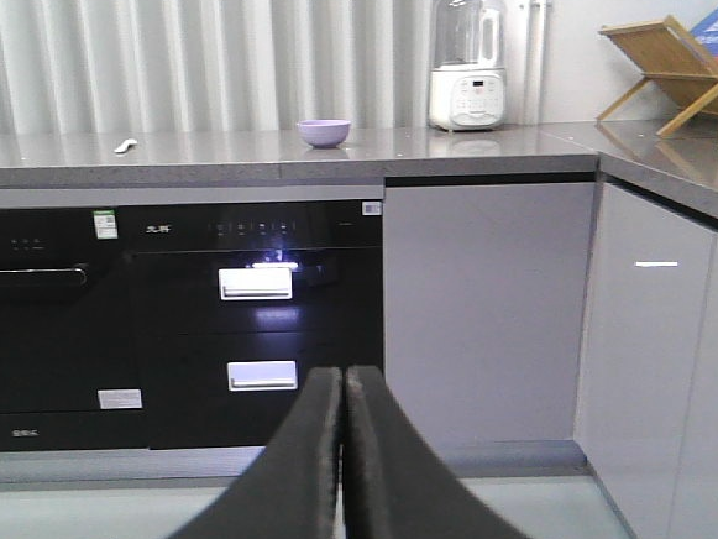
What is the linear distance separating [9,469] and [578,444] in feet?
4.713

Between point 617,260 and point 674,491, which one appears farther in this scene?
point 617,260

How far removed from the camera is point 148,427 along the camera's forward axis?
152.2 centimetres

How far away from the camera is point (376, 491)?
7.8cm

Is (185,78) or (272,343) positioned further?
(185,78)

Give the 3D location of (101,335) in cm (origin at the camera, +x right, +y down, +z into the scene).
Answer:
(-60.1, 15.5, 143.8)

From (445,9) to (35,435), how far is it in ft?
5.201

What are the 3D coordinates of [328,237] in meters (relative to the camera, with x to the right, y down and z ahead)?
(-0.070, -0.071, 1.381)

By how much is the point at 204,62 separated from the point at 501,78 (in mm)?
889

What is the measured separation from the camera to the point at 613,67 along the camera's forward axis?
1.877 metres

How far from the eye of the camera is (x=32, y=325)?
141.9cm

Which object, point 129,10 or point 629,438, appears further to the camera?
point 129,10

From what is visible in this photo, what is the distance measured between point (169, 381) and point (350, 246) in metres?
0.552

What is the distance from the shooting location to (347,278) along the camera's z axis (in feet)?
4.643

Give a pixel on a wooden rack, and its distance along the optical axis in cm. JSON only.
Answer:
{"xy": [660, 57], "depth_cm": 161.9}

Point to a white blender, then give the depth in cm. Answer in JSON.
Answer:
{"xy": [467, 62], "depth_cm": 174.0}

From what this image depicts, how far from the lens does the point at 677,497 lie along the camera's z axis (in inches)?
42.25

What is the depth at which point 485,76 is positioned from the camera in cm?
167.6

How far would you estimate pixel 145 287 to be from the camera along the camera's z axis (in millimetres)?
1405
